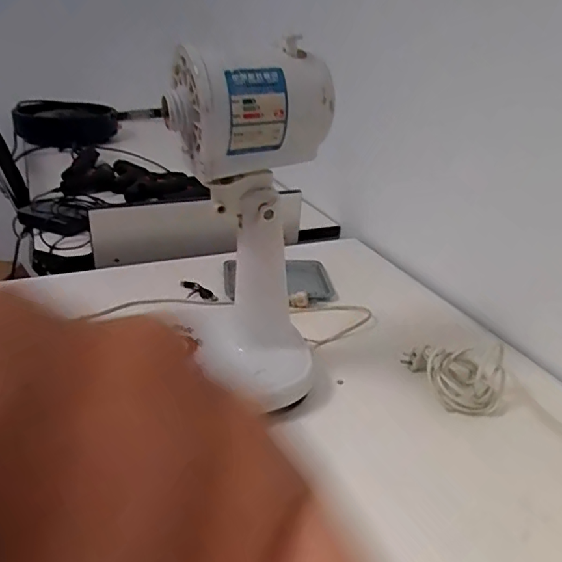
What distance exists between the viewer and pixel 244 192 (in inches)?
20.65

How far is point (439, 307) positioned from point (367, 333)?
10.0 cm

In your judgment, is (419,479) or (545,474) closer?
(419,479)

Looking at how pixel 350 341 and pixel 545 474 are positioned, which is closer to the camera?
pixel 545 474

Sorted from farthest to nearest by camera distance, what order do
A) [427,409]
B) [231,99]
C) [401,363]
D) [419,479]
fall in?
[401,363] → [427,409] → [419,479] → [231,99]

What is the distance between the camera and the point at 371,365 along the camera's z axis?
2.078 feet

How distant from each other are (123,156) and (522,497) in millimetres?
1105

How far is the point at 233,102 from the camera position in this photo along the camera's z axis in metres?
0.414

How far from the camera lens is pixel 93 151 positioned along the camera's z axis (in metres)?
1.335

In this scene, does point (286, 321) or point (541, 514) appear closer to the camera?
point (541, 514)

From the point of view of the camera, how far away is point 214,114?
409 millimetres

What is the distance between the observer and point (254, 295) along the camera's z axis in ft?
1.832

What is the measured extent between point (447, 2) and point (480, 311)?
760mm

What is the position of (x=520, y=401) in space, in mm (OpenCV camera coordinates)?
(276, 138, 591)

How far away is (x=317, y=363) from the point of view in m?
0.611

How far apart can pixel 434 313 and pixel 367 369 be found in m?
0.121

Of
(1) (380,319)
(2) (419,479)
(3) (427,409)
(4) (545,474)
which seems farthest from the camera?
(1) (380,319)

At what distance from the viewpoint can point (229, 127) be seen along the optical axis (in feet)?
1.399

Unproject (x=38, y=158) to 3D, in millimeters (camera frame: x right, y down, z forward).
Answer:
(-628, -317, 1325)

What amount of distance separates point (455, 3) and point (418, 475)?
3.968 feet

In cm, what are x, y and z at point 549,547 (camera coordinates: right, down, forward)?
(22.5, 22.3, 42.9)

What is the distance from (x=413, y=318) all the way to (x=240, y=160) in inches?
13.42

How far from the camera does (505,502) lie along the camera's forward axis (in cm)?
46.9
